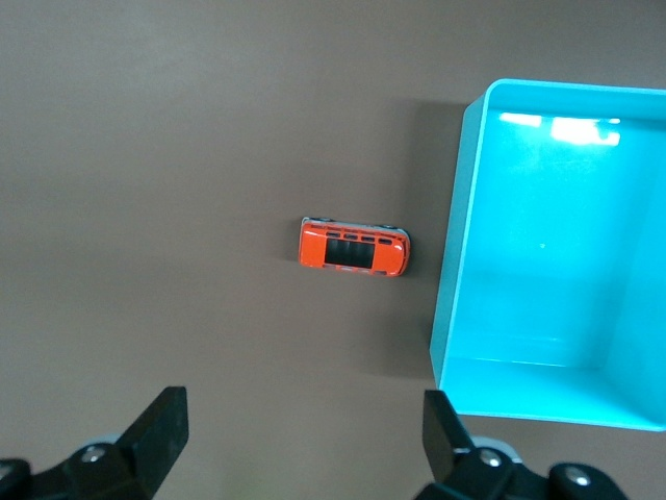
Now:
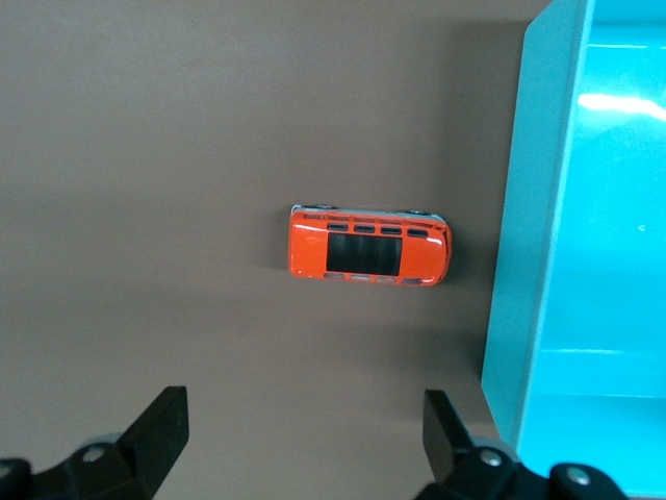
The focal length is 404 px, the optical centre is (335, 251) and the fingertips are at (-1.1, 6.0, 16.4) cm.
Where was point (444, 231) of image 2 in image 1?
[404, 241]
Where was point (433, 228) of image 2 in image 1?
[396, 238]
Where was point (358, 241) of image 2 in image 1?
[346, 245]
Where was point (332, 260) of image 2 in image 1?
[328, 256]
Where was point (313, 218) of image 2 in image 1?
[317, 227]
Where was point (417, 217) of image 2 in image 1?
[387, 230]
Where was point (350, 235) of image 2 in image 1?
[341, 241]
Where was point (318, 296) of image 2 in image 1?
[317, 280]
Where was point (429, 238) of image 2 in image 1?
[393, 245]
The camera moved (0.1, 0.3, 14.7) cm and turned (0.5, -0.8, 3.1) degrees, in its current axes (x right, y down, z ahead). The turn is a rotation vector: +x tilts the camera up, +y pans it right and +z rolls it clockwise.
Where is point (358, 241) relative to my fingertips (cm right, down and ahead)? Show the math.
Same point in image 1: (346, 245)
Lens distortion: small
Without the rotation = (346, 245) rotated by (-0.5, 0.8, -3.1) degrees = (351, 248)
Disparity in x = 351 - 358 = -7 px, too small to triangulate
Estimated depth ≈ 27.5 cm
Right of the camera = (x - centre x) * depth / focal length = (358 - 335) * 27.5 / 404 = 1.6 cm
Down from the camera = (y - centre y) * depth / focal length = (241 - 251) * 27.5 / 404 = -0.7 cm
From the fingertips = (right, down, depth) - fingertips = (1.6, -0.7, 27.5) - (-1.1, 6.0, 16.4) = (2.7, -6.7, 11.1) cm
Between the fingers? no
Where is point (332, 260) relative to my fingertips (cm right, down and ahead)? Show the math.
Same point in image 1: (328, 256)
Lens distortion: small
Without the rotation = (328, 256) rotated by (-0.5, 0.8, -3.1) degrees = (334, 260)
Disparity in x = 334 - 332 = 2 px, too small to triangulate
Estimated depth ≈ 28.0 cm
Right of the camera = (x - centre x) * depth / focal length = (332 - 335) * 28.0 / 404 = -0.2 cm
Down from the camera = (y - centre y) * depth / focal length = (260 - 251) * 28.0 / 404 = 0.6 cm
From the fingertips = (right, down, depth) - fingertips = (-0.2, 0.6, 28.0) - (-1.1, 6.0, 16.4) = (0.9, -5.4, 11.6) cm
Between the fingers? no
